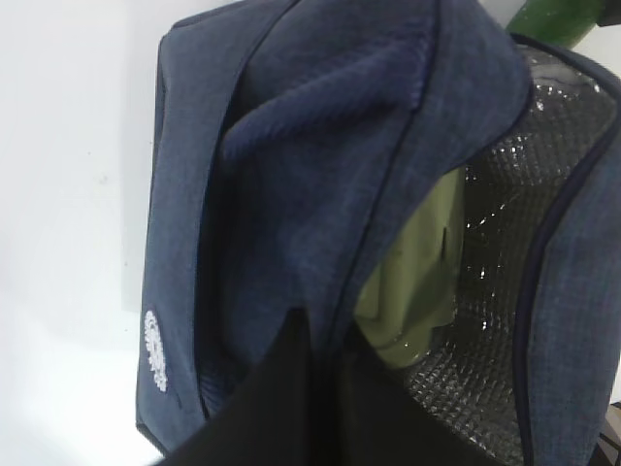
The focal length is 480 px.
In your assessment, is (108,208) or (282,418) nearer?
(282,418)

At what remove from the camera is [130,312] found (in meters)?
0.32

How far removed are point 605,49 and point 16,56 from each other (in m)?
0.38

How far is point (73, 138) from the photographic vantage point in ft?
1.02

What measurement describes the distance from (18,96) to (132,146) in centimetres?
7.7

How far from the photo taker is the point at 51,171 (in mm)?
313

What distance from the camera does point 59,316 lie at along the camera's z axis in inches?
12.70

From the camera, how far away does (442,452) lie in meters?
0.06

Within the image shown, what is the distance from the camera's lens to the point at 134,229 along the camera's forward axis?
31.8cm

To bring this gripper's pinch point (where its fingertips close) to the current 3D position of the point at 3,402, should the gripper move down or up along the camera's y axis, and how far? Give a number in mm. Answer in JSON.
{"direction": "down", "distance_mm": 94}

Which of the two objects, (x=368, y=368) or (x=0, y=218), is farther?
(x=0, y=218)

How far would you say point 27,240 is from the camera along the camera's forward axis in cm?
31.7

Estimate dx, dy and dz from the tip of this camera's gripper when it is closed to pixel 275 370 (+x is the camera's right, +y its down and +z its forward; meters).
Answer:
(-0.009, -0.004, -0.033)

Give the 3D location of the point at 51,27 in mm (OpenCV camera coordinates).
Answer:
(-163, -120, 303)

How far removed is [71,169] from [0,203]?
0.05m

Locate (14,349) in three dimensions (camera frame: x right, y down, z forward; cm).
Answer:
(-19.9, 8.9, 32.4)

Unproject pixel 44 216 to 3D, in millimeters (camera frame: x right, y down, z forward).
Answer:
(-174, -1, 315)

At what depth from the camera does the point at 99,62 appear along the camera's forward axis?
306 mm

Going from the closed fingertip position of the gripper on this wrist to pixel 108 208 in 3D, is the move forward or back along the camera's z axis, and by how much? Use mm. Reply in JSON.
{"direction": "forward", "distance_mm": 196}

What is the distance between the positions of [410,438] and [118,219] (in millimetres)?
288

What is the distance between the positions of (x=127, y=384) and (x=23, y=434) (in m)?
0.08

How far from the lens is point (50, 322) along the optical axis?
0.32 m

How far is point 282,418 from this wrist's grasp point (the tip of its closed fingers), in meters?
0.05

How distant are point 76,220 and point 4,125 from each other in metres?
0.07

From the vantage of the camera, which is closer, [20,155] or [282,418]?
[282,418]
